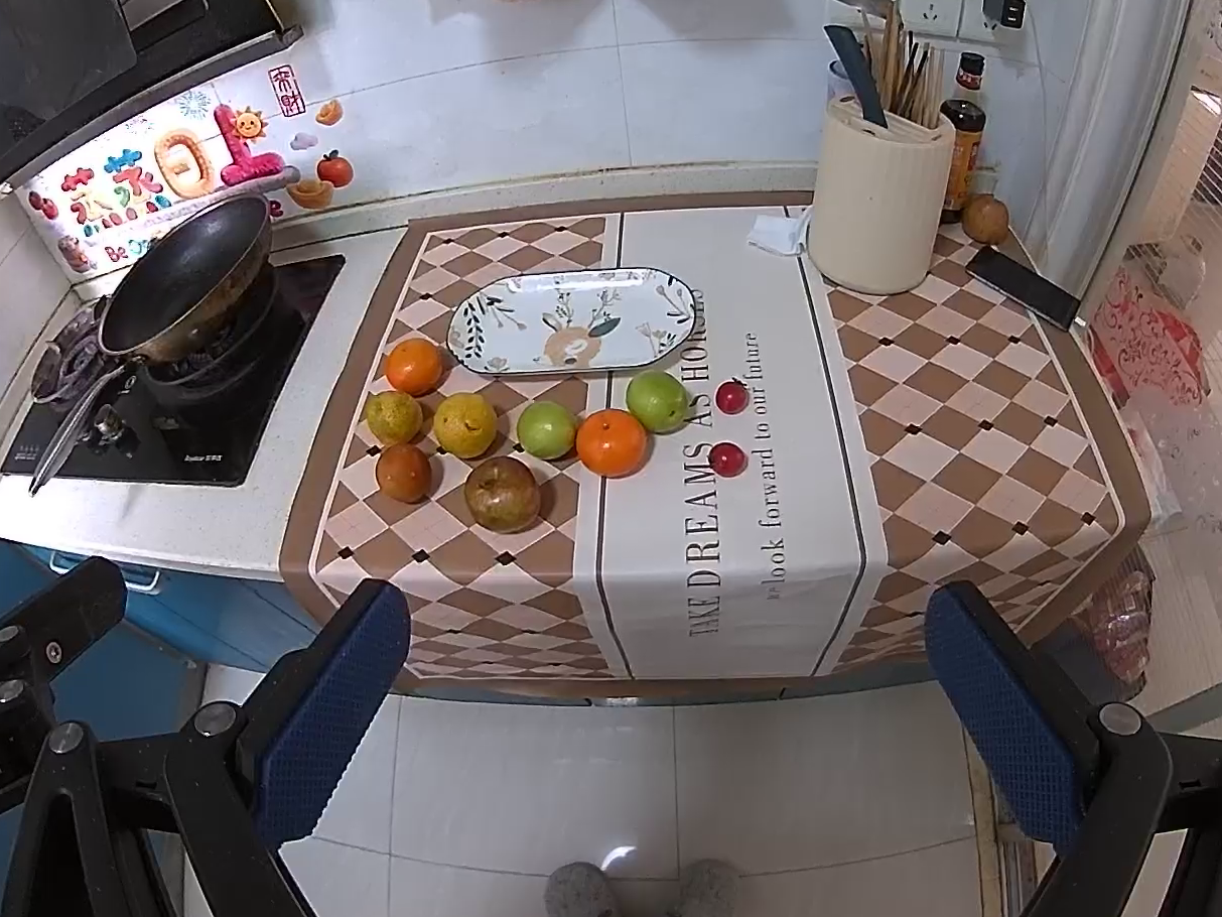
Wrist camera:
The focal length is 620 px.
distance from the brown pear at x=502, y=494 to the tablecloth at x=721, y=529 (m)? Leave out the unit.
0.193
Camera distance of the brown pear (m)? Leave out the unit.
0.517
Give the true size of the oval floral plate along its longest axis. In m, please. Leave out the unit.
0.285
